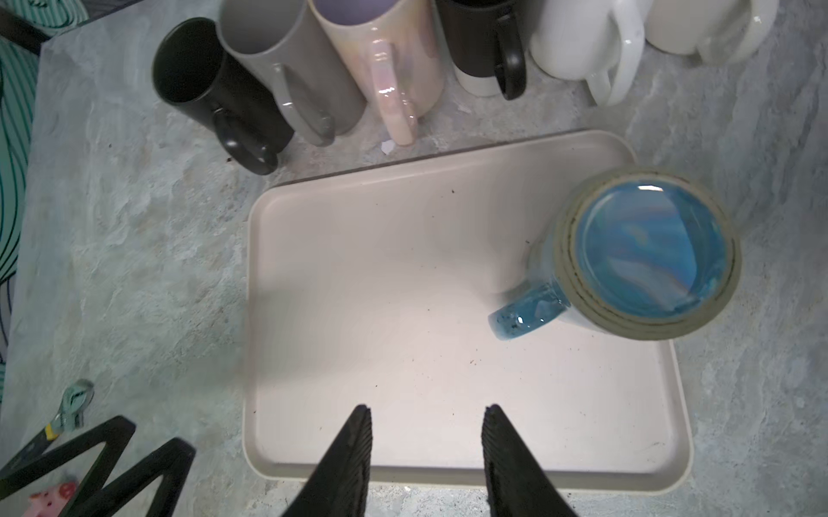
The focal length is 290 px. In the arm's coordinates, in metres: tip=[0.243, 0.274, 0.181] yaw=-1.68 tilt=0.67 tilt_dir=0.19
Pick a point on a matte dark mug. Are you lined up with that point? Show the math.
Matte dark mug: at (199, 63)
Where the gripper would land, going straight down: (466, 351)
Gap right in the image ~ -0.256 m
Gap up in the image ~ 0.259 m
Image right, in the arm's axes = (cos(yaw), sin(yaw)) = (cos(-1.68), sin(-1.68)) = (-0.109, -0.994)
Image up, in the arm's axes = (-sin(yaw), cos(yaw)) = (0.994, -0.109)
Move = gap right * image right + gap up * image up = -0.256 * (-0.109, -0.994) + 0.259 * (0.994, -0.109) = (0.285, 0.226) m
Target = tip + move = (0.243, 0.274) + (0.285, 0.226) = (0.528, 0.500) m
Distance to move = sqrt(0.285**2 + 0.226**2) = 0.364 m
Lined up (within 0.02 m)? 0.364 >= 0.02, so no
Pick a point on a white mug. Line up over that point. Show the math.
White mug: at (717, 27)
Where the gripper would land, going straight down: (466, 351)
Gap right in the image ~ 0.204 m
Gap up in the image ~ 0.242 m
Image right, in the arm's axes = (cos(yaw), sin(yaw)) = (cos(-1.68), sin(-1.68)) = (-0.109, -0.994)
Image up, in the arm's axes = (-sin(yaw), cos(yaw)) = (0.994, -0.109)
Move = gap right * image right + gap up * image up = 0.204 * (-0.109, -0.994) + 0.242 * (0.994, -0.109) = (0.218, -0.229) m
Target = tip + move = (0.243, 0.274) + (0.218, -0.229) = (0.461, 0.045) m
Distance to move = sqrt(0.218**2 + (-0.229)**2) = 0.316 m
Lined up to begin with (within 0.02 m)? 0.316 >= 0.02, so no
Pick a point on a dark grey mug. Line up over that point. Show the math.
Dark grey mug: at (315, 95)
Where the gripper would land, going straight down: (466, 351)
Gap right in the image ~ -0.128 m
Gap up in the image ~ 0.211 m
Image right, in the arm's axes = (cos(yaw), sin(yaw)) = (cos(-1.68), sin(-1.68)) = (-0.109, -0.994)
Image up, in the arm's axes = (-sin(yaw), cos(yaw)) = (0.994, -0.109)
Move = gap right * image right + gap up * image up = -0.128 * (-0.109, -0.994) + 0.211 * (0.994, -0.109) = (0.224, 0.104) m
Target = tip + move = (0.243, 0.274) + (0.224, 0.104) = (0.467, 0.378) m
Distance to move = sqrt(0.224**2 + 0.104**2) = 0.247 m
Lined up to begin with (within 0.02 m)? 0.247 >= 0.02, so no
